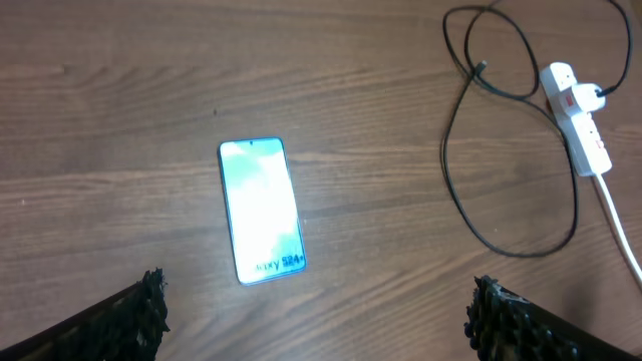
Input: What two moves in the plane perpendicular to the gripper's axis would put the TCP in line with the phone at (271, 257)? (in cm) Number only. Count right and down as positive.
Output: [-5.5, 15.8]
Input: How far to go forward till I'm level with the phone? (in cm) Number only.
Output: 21.1
